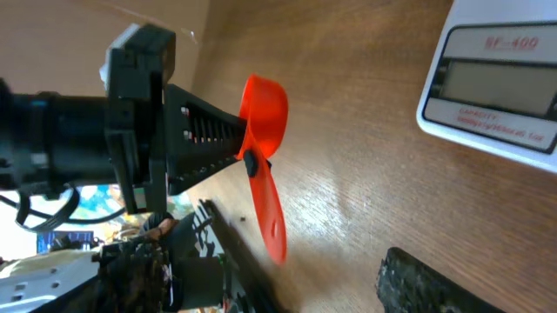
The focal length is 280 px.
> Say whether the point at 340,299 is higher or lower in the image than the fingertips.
lower
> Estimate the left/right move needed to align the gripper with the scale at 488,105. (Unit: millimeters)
112 mm right
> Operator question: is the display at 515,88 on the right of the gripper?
yes
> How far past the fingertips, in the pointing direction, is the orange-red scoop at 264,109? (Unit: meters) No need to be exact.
0.11 m
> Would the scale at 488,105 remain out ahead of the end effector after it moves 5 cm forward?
yes
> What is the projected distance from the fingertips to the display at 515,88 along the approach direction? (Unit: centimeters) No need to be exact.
7 cm
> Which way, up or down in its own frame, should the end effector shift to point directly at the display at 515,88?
up
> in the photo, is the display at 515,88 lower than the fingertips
no
